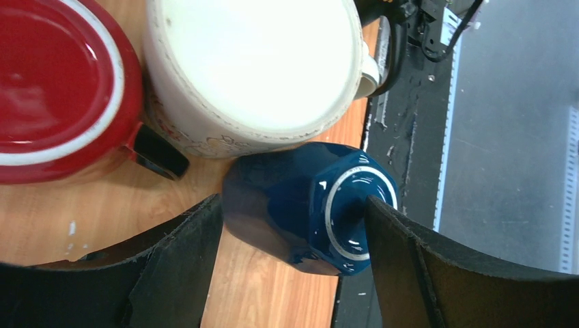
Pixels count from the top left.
(1) So how far away from us is the blue mug in this picture, in inches?
Solution: 5.5
